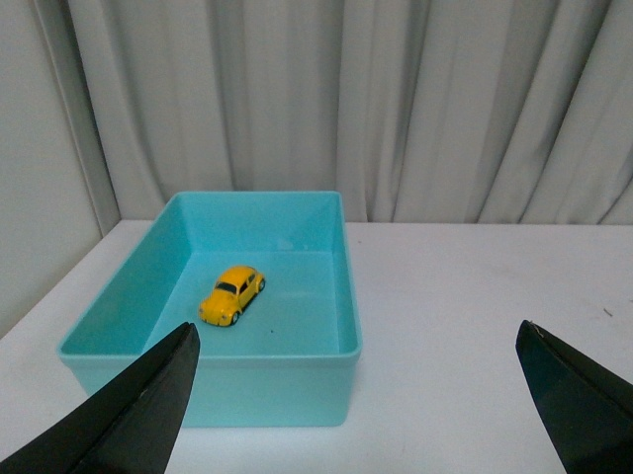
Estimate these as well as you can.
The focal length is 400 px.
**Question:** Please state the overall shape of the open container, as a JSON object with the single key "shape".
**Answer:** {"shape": "rectangular"}

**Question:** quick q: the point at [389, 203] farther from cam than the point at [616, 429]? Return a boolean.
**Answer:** True

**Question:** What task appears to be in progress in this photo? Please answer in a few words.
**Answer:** Moving a toy car into or out of a bin

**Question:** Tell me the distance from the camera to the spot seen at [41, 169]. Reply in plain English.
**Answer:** I'd estimate 0.514 meters.

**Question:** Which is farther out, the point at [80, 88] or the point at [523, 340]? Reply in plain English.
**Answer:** It's the point at [80, 88].

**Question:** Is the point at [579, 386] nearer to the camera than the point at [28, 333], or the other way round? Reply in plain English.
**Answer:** I'd say the point at [579, 386].

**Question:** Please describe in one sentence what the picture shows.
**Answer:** A yellow toy car rests inside an open turquoise bin on a white table, with grey curtains behind it and two black gripper fingers in the foreground.

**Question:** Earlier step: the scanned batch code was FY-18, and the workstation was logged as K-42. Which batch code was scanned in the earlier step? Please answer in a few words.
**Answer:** FY-18

